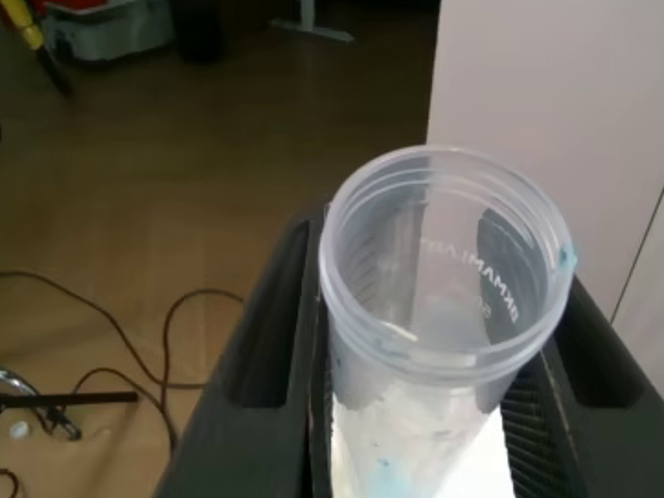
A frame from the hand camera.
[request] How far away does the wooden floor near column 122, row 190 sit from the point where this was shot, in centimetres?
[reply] 198.6 centimetres.
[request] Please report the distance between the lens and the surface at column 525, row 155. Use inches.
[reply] I'd estimate 39.4 inches.
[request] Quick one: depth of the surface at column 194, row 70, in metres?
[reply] Estimated at 2.745 metres.
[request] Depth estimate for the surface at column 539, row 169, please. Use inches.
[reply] The depth is 39.7 inches.
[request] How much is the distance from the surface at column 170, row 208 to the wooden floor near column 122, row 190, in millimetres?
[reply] About 215 millimetres, straight-line.
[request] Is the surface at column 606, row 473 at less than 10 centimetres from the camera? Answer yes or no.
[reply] yes
